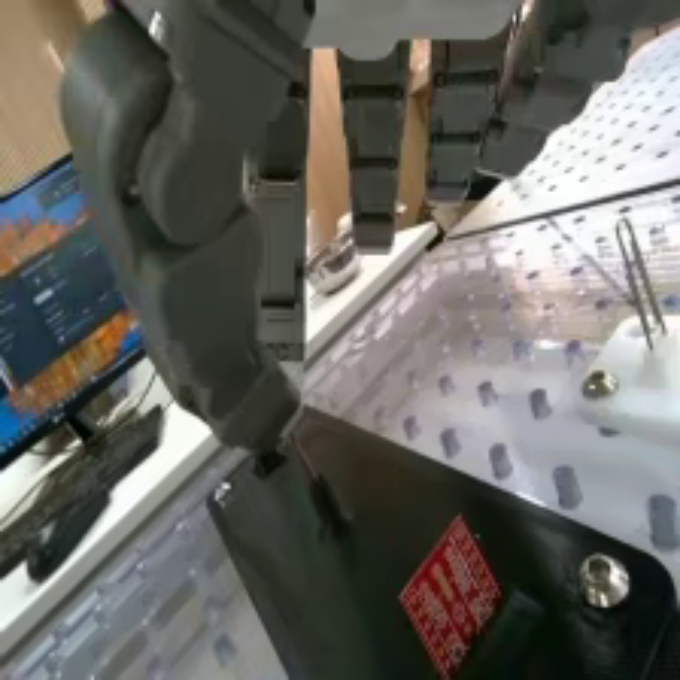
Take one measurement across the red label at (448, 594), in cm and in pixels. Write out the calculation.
True span ≈ 1.9 cm
Edge pixels: (418, 573), (487, 622)
Span in pixels = √((487 − 418)² + (622 − 573)²) = 85 px
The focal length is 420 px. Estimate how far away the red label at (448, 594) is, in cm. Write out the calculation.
Distance = focal length × true span / span in pixels = 420 × 1.9 / 85 = 9.4 cm
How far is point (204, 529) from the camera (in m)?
0.22
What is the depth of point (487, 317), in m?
0.22
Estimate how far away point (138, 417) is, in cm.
84.0
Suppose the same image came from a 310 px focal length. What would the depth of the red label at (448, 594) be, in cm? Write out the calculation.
Distance = focal length × true span / span in pixels = 310 × 1.9 / 85 = 6.9 cm
